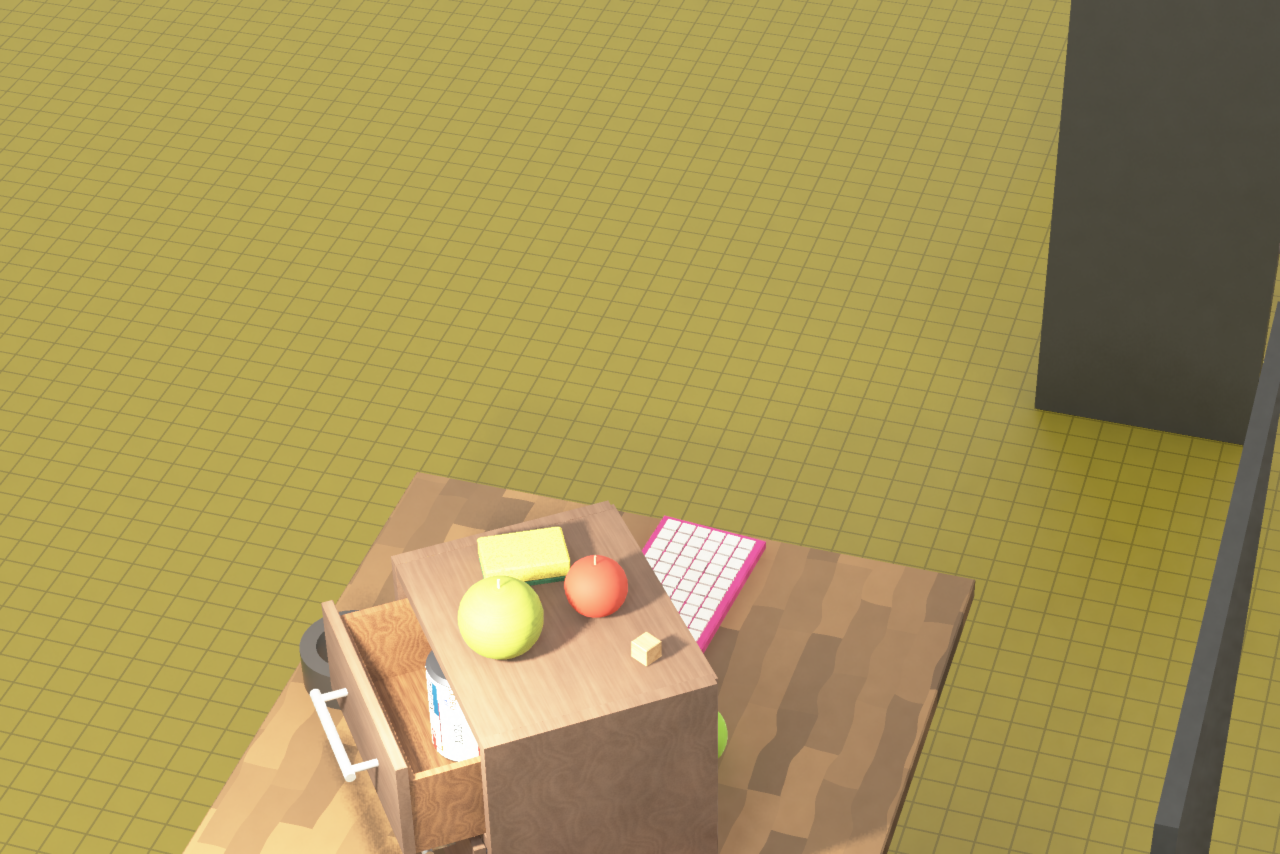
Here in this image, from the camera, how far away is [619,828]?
2663 mm

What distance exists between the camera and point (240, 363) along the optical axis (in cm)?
457.7

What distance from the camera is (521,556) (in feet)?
8.882

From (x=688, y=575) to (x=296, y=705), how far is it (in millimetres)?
478

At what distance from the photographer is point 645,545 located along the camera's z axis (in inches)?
125.29

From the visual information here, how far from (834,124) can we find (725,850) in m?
2.565

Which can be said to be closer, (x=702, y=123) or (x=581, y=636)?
(x=581, y=636)

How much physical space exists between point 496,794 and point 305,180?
2631mm

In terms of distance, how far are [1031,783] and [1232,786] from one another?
10.94 inches

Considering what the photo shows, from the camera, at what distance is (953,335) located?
4604mm

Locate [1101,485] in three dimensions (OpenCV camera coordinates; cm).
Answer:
(73.1, 9.3, 427.8)

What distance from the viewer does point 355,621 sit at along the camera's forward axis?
2.742 meters

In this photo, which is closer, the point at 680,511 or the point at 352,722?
the point at 352,722

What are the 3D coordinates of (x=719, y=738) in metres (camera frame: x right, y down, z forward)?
(0.085, 0.332, 2.875)

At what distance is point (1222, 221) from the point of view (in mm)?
4113

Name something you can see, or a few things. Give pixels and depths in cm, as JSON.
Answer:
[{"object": "cube", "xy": [646, 649], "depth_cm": 260.5}]

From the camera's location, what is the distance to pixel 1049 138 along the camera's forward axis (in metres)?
5.098

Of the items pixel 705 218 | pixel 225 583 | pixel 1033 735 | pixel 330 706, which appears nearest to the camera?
pixel 330 706
